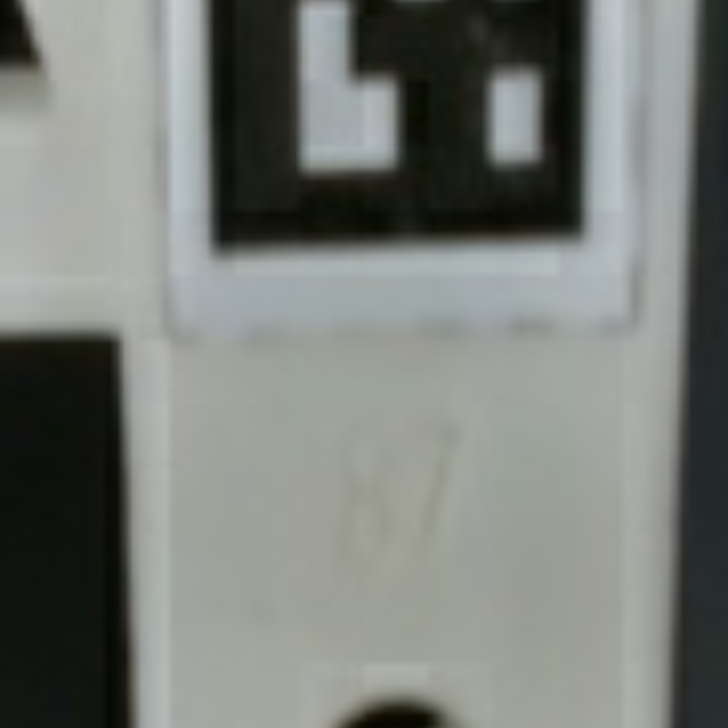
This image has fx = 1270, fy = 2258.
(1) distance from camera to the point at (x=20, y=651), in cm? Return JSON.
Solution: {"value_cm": 10.2}
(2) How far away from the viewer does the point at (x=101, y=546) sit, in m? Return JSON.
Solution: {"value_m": 0.101}
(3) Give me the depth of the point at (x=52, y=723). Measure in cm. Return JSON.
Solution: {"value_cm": 10.3}
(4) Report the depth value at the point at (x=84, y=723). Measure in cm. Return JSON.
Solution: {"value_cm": 10.3}
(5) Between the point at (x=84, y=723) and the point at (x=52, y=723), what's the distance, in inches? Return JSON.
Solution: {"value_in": 0.1}
